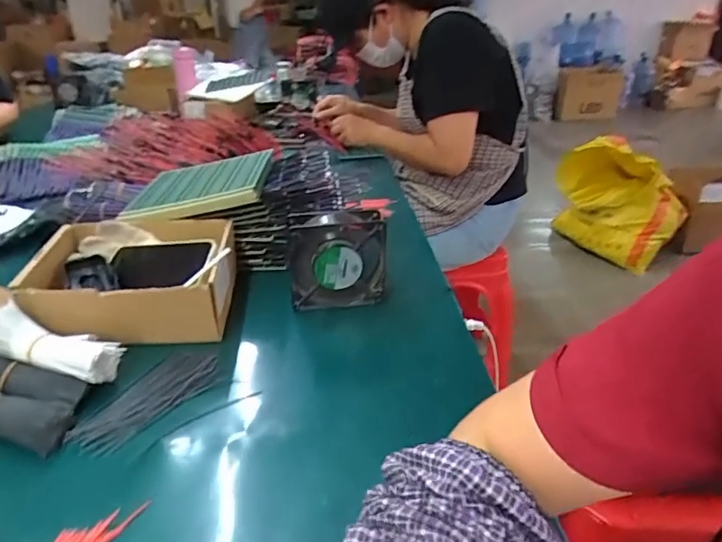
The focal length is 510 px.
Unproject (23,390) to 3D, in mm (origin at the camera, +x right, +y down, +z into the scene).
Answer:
(-335, 118, 499)

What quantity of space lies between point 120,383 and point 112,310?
7.9cm

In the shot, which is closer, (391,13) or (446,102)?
(391,13)

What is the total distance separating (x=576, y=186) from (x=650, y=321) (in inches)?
85.15

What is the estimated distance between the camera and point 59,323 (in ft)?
1.816

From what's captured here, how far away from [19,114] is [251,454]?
1743 millimetres

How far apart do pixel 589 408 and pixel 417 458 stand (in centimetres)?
10.8

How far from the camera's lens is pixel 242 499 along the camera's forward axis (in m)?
0.416

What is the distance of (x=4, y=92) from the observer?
1.603 m

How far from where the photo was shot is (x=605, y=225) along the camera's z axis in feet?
7.445

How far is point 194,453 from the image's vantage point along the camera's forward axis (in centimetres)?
46.0

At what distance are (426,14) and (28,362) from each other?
0.982m

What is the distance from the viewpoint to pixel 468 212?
121.2 cm

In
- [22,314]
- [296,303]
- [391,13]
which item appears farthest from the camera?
[391,13]

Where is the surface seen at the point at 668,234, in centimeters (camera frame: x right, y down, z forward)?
(132.8, -15.9, 227.5)

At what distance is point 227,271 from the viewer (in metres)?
0.609

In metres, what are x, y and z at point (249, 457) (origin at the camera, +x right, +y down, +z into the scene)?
(-0.099, 0.163, 0.452)

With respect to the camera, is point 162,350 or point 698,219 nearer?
point 162,350

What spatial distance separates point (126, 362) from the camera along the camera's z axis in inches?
22.35

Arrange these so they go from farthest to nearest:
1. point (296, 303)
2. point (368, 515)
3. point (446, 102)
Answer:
1. point (446, 102)
2. point (296, 303)
3. point (368, 515)

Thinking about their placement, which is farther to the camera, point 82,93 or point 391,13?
point 82,93

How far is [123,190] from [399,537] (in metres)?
0.770

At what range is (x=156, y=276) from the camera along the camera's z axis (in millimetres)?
672
